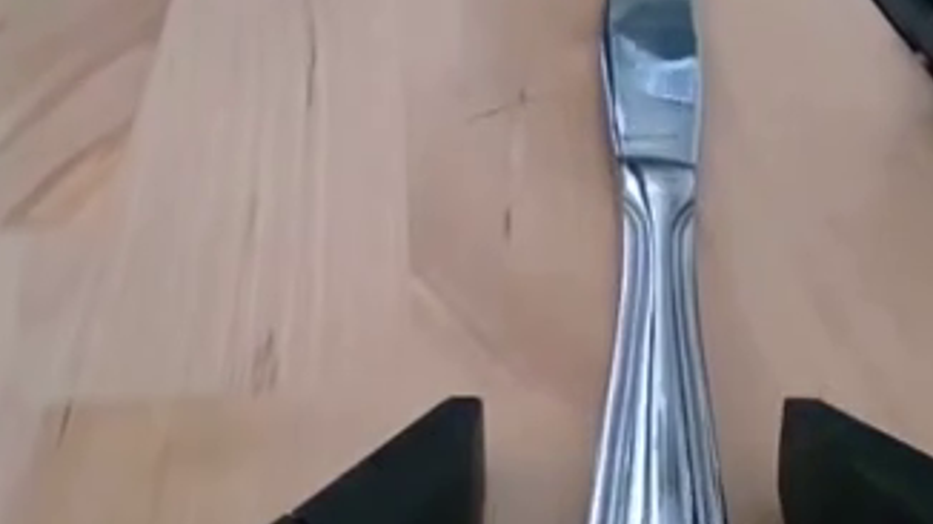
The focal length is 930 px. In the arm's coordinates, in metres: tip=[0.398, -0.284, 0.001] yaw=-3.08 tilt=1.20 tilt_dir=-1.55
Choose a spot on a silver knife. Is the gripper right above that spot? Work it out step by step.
Silver knife: pixel (648, 253)
Going straight down, the gripper lands at: (637, 447)
Error right in the picture: about 0.002 m
Error up in the picture: about 0.026 m
Picture right, in the arm's axes = (cos(yaw), sin(yaw)) = (cos(-3.08), sin(-3.08)) = (-0.998, -0.062)
Picture up, in the arm's axes = (-sin(yaw), cos(yaw)) = (0.062, -0.998)
Move = error right * picture right + error up * picture up = 0.002 * (-0.998, -0.062) + 0.026 * (0.062, -0.998) = (0.000, -0.026) m
Target = tip + move = (0.398, -0.284) + (0.000, -0.026) = (0.398, -0.310) m
Length of the move = sqrt(0.000^2 + (-0.026)^2) = 0.026 m
Lined up (within 0.02 m)? 0.026 >= 0.02, so no
